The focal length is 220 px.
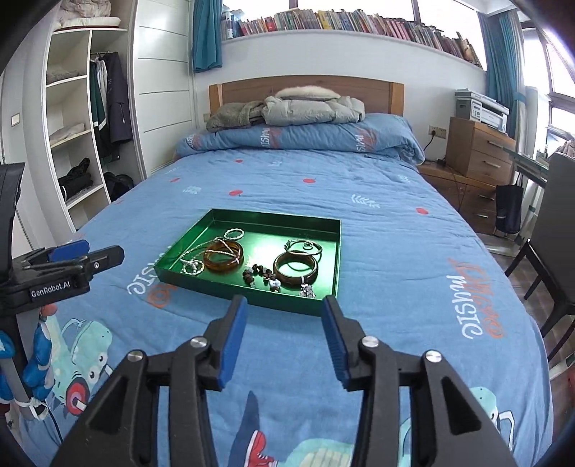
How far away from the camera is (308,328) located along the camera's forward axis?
274 millimetres

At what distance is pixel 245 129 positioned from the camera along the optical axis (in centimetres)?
120.5

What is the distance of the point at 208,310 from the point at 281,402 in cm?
16.6

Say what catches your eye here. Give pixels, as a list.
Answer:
- green tray [248, 293]

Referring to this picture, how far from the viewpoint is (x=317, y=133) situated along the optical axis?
113.0cm

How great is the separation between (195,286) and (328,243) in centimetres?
26.0

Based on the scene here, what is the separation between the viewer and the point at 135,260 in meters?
0.395

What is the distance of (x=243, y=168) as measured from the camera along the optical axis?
904 millimetres

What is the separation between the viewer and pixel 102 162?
986 mm

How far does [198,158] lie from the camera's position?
1.147 m

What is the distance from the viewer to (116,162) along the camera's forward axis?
49.53 inches

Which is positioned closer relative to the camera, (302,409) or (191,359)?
(191,359)

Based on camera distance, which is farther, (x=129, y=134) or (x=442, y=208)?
(x=129, y=134)

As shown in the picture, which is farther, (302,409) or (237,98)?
(237,98)

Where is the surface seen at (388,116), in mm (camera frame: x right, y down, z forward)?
(690, -831, 1179)

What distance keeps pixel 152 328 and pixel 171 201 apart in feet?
1.601

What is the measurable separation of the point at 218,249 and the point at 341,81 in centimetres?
158.0

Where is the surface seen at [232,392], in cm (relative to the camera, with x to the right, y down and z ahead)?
(-5.8, 16.9, 20.0)
